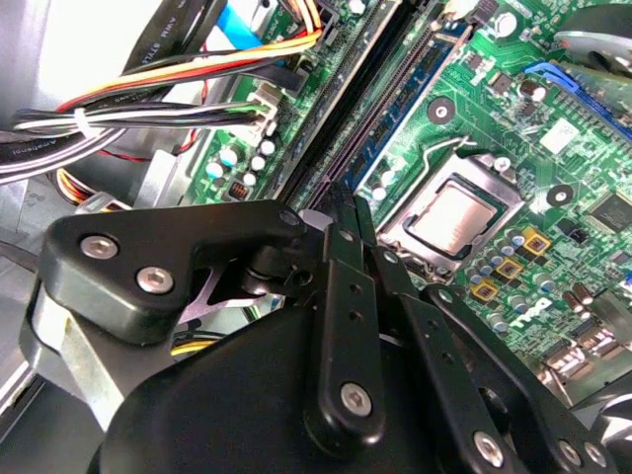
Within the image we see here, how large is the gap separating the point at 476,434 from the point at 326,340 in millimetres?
31

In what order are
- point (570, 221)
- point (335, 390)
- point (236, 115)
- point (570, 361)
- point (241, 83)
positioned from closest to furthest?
point (335, 390)
point (236, 115)
point (241, 83)
point (570, 221)
point (570, 361)

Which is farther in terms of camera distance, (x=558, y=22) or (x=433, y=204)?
(x=433, y=204)

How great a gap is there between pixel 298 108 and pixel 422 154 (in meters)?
0.06

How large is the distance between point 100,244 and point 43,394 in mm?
179

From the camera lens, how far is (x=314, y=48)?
0.15 metres

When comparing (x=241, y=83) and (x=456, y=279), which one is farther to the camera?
(x=456, y=279)

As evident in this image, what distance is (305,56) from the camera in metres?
0.16

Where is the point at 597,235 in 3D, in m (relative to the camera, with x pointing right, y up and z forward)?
(0.145, -0.001, 0.198)

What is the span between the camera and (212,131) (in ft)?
0.61

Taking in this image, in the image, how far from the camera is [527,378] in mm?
100

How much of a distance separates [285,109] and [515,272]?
0.471ft

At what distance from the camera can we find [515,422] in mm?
93

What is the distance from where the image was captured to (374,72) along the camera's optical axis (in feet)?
0.53

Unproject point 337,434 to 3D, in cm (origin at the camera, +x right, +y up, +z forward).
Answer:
(0.4, -3.1, 6.1)

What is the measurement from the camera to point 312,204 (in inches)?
7.53

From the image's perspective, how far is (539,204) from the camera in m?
0.19

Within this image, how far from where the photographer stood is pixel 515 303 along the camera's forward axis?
0.711 feet

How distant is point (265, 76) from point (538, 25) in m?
0.11

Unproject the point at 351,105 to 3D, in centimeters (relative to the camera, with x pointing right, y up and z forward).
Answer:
(1.6, 5.5, 16.8)

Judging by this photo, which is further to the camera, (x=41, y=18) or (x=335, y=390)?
(x=41, y=18)

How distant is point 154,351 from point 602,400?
0.687ft

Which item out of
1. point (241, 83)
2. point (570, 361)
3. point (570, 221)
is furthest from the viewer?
point (570, 361)
